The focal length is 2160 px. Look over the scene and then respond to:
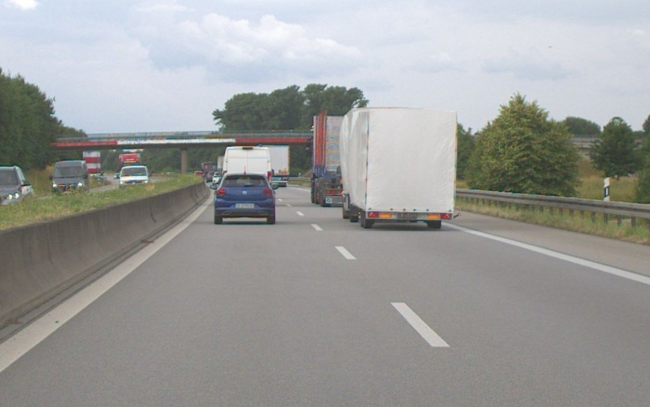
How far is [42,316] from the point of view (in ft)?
70.1

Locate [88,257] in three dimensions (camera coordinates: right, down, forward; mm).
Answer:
(-3146, 716, 28710)

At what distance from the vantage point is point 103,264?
2986cm

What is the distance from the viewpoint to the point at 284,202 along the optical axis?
58186mm

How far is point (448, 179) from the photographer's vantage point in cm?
5253

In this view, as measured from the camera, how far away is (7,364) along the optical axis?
16314 millimetres

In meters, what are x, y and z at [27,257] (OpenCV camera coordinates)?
(-3.12, 0.56, 22.64)

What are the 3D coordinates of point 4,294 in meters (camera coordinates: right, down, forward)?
(-3.02, 0.85, 20.27)

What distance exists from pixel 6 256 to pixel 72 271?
5.08 metres

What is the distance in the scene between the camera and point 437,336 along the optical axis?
1909 cm

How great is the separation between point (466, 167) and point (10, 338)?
3466cm

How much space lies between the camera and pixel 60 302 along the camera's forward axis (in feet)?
77.4

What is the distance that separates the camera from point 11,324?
19538 mm

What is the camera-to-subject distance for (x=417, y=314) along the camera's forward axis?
2192cm

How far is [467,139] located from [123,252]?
1987 centimetres
